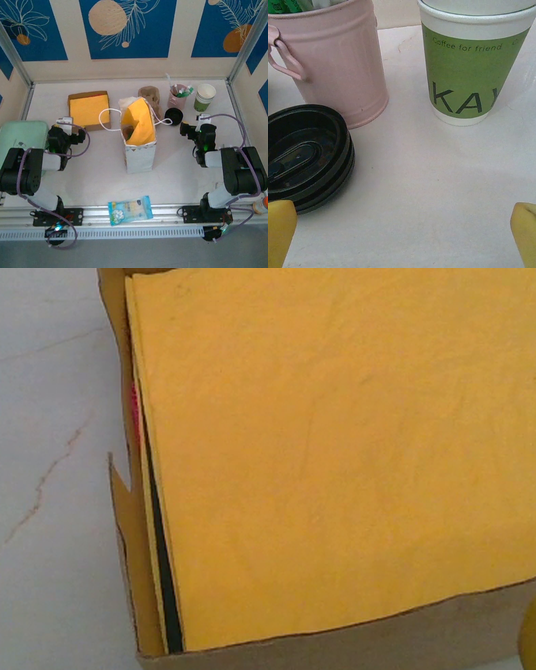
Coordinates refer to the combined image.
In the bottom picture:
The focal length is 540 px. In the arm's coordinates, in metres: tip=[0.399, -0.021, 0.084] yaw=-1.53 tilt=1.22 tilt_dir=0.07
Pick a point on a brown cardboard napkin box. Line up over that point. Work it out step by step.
Brown cardboard napkin box: pixel (350, 657)
Going straight down, the gripper lands at: (257, 667)
Offset right in the picture ≈ 0.019 m
Offset up in the picture ≈ 0.004 m
Picture right, in the arm's axes = (cos(yaw), sin(yaw)) = (cos(-1.53), sin(-1.53)) = (0.041, -0.999)
Picture up, in the arm's axes = (-sin(yaw), cos(yaw)) = (0.999, 0.041)
Move = offset right · picture right + offset up · picture up = 0.019 · (0.041, -0.999) + 0.004 · (0.999, 0.041) = (0.005, -0.019) m
Target = tip + move = (0.399, -0.021) + (0.005, -0.019) = (0.404, -0.040) m
Length of the move = √(0.005² + (-0.019)²) = 0.01965 m
Lined up to begin with (within 0.02 m)? 0.01965 < 0.02, so yes
